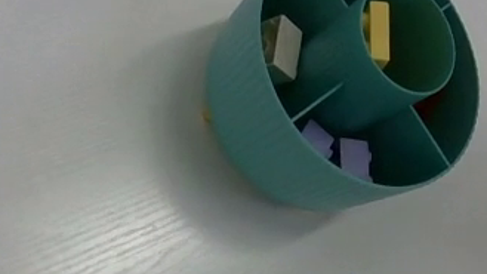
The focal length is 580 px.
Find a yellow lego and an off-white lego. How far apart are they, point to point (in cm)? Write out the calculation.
Yellow lego: pixel (379, 28), depth: about 28.5 cm
Off-white lego: pixel (280, 42), depth: about 31.7 cm
Gap across the image: about 4.7 cm
Depth gap = 31.7 - 28.5 = 3.2 cm
Straight-line distance = sqrt(gap across the image^2 + depth gap^2) = sqrt(4.7^2 + 3.2^2) = 5.7 cm
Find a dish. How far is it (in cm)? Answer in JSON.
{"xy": [267, 120], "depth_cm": 29.6}
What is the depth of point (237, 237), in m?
0.363
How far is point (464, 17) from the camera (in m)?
0.490
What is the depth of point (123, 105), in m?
0.347
